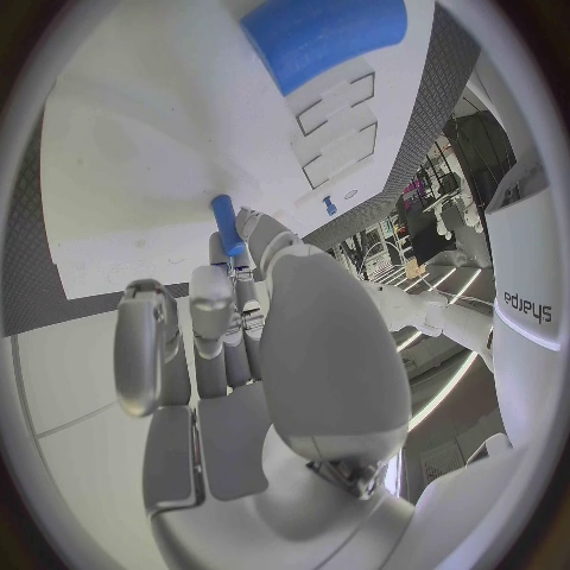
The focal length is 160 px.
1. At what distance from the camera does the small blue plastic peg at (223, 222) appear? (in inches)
4.5 inches.
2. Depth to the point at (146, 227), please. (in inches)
4.2 inches.
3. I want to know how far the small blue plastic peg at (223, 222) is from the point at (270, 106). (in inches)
2.9 inches.
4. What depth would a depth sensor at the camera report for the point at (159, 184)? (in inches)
3.3 inches.
